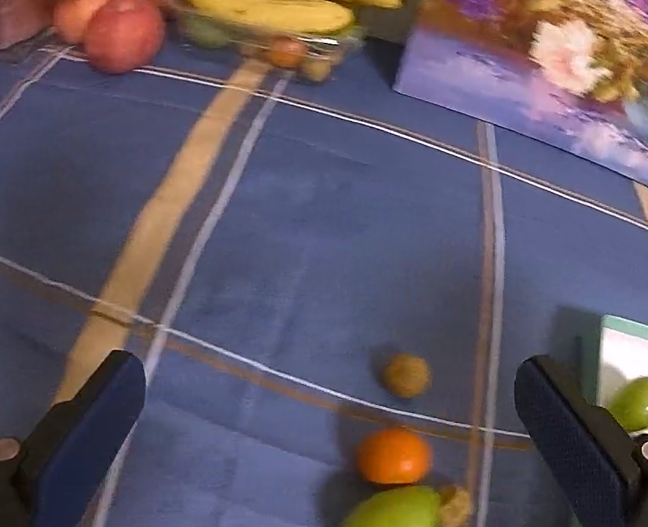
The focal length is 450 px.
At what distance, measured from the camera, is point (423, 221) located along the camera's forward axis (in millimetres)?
316

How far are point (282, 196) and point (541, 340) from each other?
0.208 m

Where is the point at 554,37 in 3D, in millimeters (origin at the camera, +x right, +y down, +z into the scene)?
(213, -202, 329)

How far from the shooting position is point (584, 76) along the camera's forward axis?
346 millimetres

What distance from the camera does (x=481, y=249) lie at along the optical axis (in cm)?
31.2

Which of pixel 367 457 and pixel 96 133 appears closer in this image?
pixel 367 457

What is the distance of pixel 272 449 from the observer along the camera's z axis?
0.219 m

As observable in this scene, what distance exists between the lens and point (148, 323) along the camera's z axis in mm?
242

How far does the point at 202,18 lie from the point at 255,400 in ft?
1.054

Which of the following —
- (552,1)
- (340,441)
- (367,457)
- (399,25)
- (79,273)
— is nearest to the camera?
(367,457)

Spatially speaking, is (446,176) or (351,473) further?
(446,176)

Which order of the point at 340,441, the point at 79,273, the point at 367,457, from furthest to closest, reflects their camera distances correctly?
the point at 79,273
the point at 340,441
the point at 367,457

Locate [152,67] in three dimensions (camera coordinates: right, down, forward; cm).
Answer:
(-16.1, -17.9, 36.4)

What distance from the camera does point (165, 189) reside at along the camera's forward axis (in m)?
0.293

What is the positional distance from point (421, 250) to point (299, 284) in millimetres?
90

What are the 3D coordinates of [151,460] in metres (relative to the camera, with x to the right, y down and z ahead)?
(-0.089, 0.104, 0.203)

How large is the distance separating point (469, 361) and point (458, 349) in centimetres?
1.0

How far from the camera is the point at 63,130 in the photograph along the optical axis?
1.004 ft

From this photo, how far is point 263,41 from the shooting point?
1.203 feet

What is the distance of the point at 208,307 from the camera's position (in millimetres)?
254

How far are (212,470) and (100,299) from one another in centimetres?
11.9

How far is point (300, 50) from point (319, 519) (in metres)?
0.364

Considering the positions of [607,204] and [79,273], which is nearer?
[79,273]
